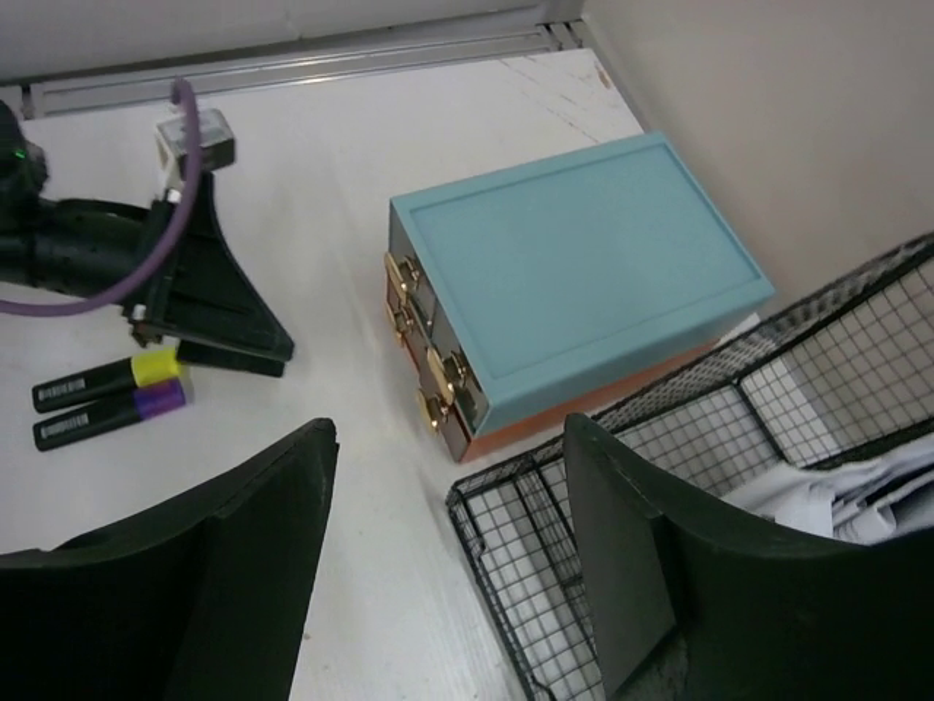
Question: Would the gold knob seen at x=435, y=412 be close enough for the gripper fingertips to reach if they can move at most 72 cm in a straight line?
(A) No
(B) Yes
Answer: (B)

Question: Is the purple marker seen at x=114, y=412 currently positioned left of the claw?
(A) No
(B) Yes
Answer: (B)

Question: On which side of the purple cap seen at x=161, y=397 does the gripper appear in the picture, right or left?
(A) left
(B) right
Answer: (B)

